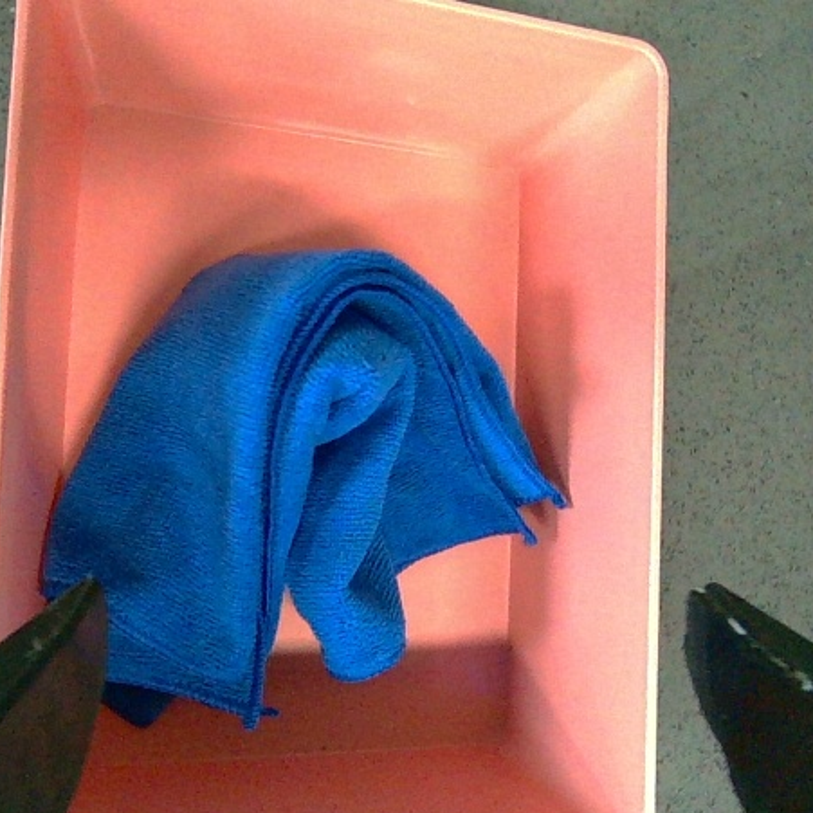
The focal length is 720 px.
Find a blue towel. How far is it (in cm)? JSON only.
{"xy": [289, 469], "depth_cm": 26.9}
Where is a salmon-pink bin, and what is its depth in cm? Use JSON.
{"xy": [595, 451], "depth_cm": 31.3}
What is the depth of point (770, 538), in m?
0.418
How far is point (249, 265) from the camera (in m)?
0.300
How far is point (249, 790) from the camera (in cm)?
30.7
